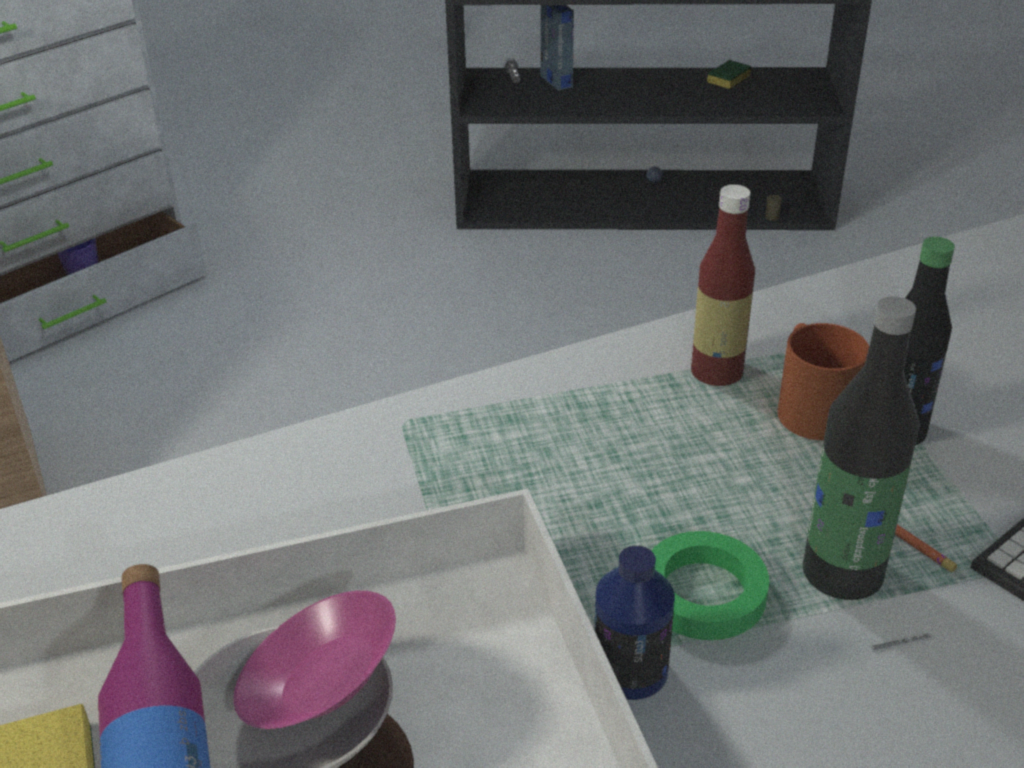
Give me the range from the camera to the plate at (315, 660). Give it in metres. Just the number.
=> 1.06
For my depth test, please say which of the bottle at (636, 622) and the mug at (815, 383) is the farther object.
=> mug
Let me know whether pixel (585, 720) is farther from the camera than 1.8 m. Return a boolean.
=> false
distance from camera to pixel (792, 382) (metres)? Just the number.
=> 1.33
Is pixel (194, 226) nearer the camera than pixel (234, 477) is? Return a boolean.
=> false
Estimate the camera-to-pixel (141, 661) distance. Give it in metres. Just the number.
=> 0.95
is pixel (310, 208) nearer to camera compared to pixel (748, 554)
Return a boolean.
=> false
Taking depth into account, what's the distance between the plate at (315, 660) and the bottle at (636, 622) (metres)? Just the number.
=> 0.27
